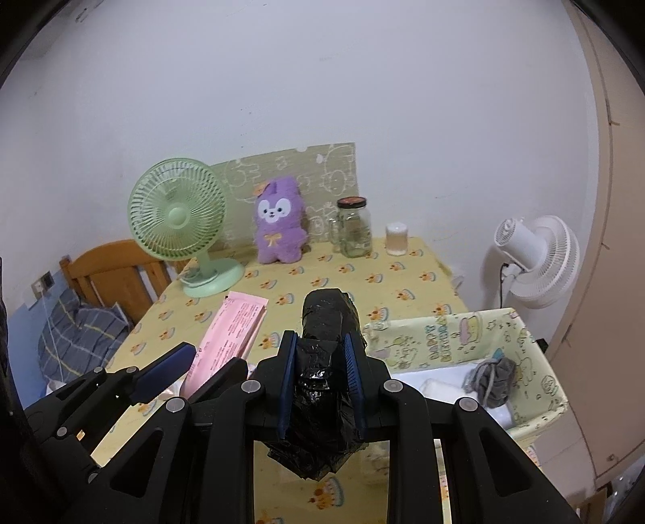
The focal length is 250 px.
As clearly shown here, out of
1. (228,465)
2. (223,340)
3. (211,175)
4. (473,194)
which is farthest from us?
(473,194)

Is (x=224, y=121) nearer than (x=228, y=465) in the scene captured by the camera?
No

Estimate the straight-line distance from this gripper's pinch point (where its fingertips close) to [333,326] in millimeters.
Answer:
14

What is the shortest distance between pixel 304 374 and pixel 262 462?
0.697ft

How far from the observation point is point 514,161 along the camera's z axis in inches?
21.18

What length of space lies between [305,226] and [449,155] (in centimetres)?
46.9

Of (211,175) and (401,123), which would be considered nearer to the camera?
(211,175)

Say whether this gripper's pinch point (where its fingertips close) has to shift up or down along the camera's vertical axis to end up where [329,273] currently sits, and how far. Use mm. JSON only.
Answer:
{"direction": "up", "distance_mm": 42}

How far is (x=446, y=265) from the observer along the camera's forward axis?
2.428 feet

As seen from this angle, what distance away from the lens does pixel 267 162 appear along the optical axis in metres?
0.617

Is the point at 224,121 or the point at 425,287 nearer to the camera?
the point at 425,287

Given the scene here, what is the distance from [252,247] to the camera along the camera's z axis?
0.733 metres

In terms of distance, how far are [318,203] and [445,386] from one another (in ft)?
1.848

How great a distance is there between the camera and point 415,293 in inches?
17.96

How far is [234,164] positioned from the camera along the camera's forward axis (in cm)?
62.0

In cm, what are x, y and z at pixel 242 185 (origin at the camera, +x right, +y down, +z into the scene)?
(-22.1, -25.9, 65.1)

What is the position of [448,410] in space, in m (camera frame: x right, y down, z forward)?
(0.044, 0.046, 0.068)

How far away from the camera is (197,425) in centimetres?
6.2

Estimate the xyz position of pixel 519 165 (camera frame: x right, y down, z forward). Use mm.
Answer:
(632, -352, 542)

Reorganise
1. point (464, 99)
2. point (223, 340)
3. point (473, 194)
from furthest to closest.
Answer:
point (473, 194)
point (464, 99)
point (223, 340)

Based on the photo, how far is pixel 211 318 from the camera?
47.1cm

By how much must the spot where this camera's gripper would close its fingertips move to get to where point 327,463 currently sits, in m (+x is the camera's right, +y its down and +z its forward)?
(0.002, 0.053, -0.035)

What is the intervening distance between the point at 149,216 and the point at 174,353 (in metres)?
0.397

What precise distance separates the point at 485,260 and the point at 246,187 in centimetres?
80.6

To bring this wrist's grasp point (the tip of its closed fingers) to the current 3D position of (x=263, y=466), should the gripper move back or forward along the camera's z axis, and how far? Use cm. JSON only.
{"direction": "forward", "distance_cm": 8.3}

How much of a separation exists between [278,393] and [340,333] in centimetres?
5.0

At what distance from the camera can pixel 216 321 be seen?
155mm
